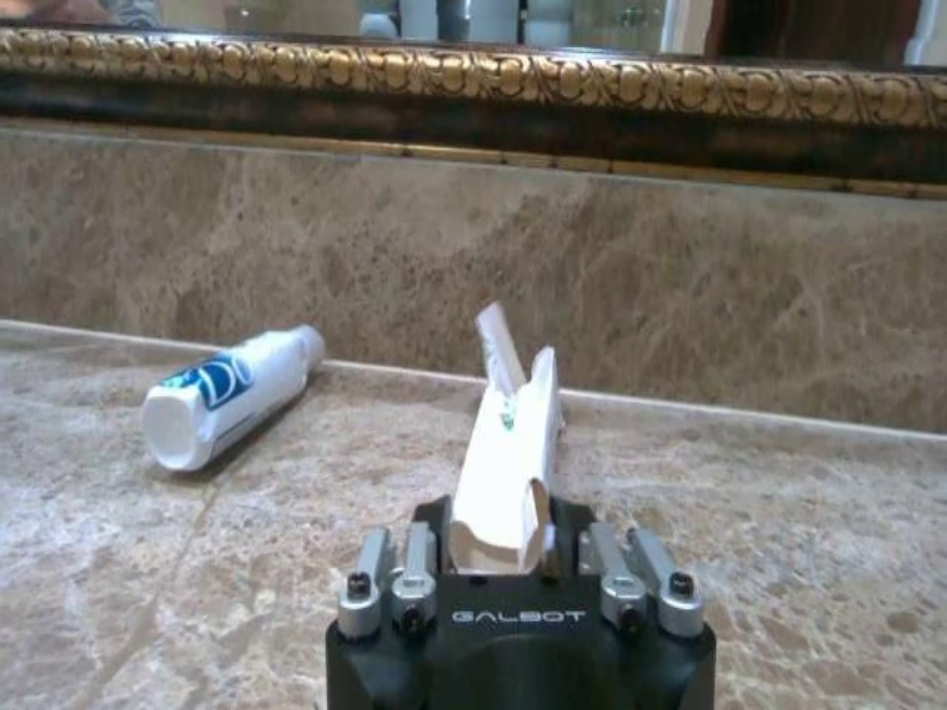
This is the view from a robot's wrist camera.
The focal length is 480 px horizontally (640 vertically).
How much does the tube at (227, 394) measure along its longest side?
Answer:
about 5 in
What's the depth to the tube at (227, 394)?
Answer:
about 10 in
